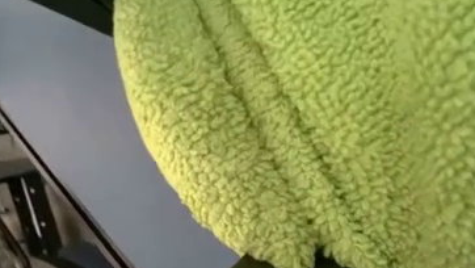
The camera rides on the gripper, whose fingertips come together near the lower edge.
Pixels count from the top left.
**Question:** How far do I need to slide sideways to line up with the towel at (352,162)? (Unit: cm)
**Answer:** 1.6 centimetres to the right.

